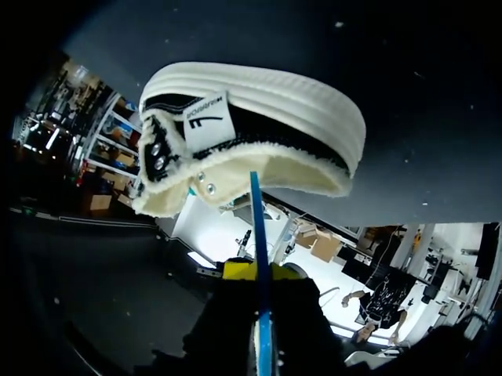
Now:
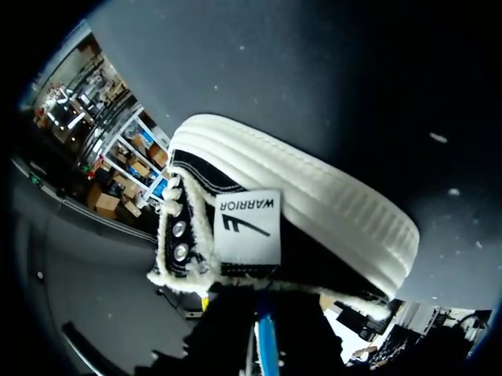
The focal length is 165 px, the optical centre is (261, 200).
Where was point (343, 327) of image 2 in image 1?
[348, 277]
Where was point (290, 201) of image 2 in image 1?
[234, 93]
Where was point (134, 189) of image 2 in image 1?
[123, 181]
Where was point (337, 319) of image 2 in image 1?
[342, 271]
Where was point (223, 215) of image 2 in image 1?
[190, 121]
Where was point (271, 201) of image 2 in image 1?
[220, 97]
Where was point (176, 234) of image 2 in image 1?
[154, 153]
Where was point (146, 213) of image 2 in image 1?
hidden
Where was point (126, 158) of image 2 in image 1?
[109, 154]
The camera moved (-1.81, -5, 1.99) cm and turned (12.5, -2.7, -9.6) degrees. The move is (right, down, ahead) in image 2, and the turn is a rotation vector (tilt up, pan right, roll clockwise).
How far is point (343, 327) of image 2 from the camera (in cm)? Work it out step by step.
Same point in image 1: (348, 277)
Lens distortion: too large to triangulate
Depth by eye ≈ 209.3 cm
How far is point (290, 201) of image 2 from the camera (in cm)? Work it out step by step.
Same point in image 1: (234, 93)
Lens distortion: too large to triangulate
Depth by eye ≈ 7.9 cm
